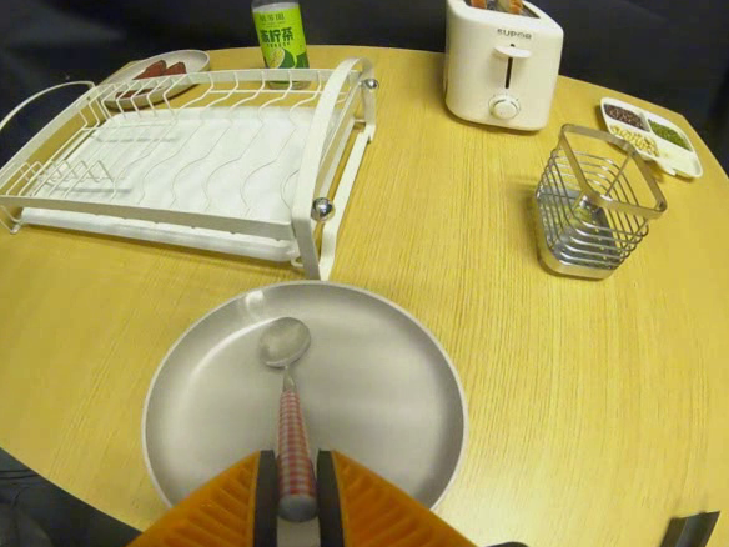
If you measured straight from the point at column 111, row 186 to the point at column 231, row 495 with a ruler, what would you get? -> 411 mm.
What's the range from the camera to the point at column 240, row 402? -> 232 mm.
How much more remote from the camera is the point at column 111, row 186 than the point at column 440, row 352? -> 147 mm.
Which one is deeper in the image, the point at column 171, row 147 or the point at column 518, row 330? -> The point at column 171, row 147.
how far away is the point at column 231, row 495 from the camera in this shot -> 99 mm.
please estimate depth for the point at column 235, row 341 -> 255 mm.
